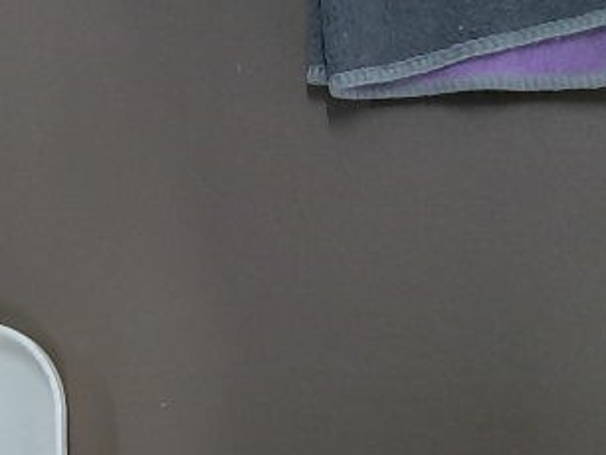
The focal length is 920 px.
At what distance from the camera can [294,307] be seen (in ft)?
1.097

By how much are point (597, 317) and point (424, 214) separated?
0.067m

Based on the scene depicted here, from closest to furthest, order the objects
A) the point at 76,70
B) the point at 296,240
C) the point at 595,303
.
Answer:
the point at 595,303, the point at 296,240, the point at 76,70

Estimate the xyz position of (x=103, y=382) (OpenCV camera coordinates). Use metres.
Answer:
(-0.077, 0.060, 0.344)

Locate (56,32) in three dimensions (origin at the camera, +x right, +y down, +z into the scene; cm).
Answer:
(-9.9, -7.8, 36.6)

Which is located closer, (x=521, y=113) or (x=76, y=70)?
(x=521, y=113)

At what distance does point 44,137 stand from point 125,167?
0.037 m

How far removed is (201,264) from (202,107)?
60 millimetres

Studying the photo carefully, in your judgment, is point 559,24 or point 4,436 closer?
point 559,24

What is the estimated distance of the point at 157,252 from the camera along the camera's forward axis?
1.138 feet

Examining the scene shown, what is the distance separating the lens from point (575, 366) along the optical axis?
31.4 centimetres

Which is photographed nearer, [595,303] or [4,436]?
[595,303]

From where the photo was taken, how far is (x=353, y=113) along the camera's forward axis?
339 millimetres

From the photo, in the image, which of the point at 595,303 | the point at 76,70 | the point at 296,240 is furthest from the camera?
the point at 76,70

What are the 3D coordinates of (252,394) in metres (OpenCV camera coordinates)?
(-0.019, 0.062, 0.333)

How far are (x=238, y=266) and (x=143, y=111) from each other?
0.235ft

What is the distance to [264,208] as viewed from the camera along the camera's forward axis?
341mm

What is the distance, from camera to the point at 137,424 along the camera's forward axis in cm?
34.0

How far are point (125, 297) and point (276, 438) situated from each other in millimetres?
79

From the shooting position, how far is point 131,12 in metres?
0.360

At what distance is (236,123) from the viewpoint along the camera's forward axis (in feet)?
1.138

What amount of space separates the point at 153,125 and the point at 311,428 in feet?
0.426

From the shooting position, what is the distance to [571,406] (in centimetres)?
31.2
